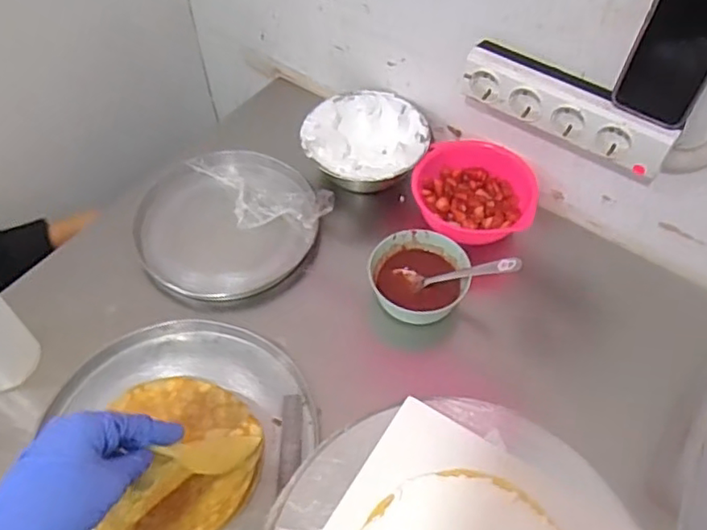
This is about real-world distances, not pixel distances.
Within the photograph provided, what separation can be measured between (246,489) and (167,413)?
115 mm

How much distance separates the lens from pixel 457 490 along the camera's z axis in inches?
18.75

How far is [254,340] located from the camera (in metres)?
0.712

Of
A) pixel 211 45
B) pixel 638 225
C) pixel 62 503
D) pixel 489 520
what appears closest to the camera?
pixel 62 503

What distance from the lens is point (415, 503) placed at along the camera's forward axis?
47.1 centimetres

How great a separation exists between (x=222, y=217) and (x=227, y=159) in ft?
0.251

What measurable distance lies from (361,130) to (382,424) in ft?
1.549

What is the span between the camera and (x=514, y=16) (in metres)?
0.678

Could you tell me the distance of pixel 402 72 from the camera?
0.825 m

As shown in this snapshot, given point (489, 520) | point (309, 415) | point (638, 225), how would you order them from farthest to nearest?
point (638, 225)
point (309, 415)
point (489, 520)

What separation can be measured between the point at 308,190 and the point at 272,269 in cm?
11.9

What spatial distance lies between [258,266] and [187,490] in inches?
12.73

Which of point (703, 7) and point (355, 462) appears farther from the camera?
point (703, 7)

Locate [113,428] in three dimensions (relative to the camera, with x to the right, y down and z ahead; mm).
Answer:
(-156, 106, 400)

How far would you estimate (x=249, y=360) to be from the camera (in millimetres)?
695

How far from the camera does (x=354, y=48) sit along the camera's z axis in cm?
85.9

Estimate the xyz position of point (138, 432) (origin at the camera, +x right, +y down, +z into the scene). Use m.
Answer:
(-0.147, 0.114, 0.421)

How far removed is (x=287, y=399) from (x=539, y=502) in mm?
291

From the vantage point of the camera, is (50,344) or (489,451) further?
(50,344)

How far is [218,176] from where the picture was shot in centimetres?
83.5

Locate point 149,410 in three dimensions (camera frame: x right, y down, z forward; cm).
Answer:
(-21.0, 14.9, 63.4)

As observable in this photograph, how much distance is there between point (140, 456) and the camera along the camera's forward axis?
1.380 ft

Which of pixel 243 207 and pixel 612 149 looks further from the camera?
pixel 243 207
